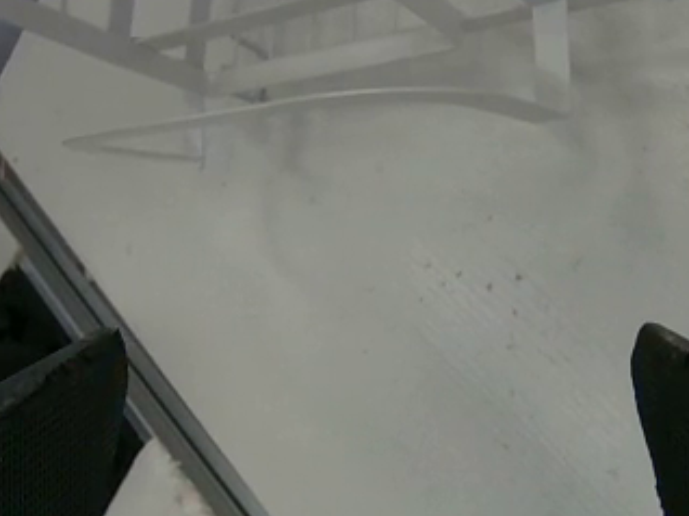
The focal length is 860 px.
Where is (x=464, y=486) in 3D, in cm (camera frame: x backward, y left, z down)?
(-39.4, -5.6, 10.5)

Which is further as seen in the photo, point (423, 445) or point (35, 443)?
point (423, 445)

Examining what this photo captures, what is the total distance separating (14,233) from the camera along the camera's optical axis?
639 mm

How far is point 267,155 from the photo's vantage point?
50.2 centimetres

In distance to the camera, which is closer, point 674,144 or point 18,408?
point 18,408

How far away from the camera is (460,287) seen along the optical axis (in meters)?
0.409

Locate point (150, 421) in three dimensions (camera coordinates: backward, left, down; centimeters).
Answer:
(-52.5, 11.6, 9.8)

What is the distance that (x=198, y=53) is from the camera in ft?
1.535

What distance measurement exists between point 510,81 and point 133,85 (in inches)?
11.55

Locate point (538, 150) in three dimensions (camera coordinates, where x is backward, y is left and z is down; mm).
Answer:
(-392, -91, -50)

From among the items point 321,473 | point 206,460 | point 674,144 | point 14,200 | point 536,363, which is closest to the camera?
point 674,144

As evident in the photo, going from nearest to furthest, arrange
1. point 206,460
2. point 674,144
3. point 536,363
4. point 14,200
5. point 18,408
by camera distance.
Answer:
point 18,408, point 674,144, point 536,363, point 206,460, point 14,200

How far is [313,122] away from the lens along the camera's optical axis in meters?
0.484

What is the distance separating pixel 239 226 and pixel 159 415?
125 millimetres

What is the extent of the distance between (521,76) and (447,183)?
63mm

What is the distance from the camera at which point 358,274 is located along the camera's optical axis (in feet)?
1.472

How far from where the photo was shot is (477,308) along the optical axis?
15.83 inches

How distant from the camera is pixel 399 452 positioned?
1.373 feet

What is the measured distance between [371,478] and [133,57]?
0.238 m

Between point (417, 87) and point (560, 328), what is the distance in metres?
0.146

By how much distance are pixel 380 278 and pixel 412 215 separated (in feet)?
0.120

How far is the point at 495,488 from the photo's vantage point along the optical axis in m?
0.384

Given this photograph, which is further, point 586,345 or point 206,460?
point 206,460
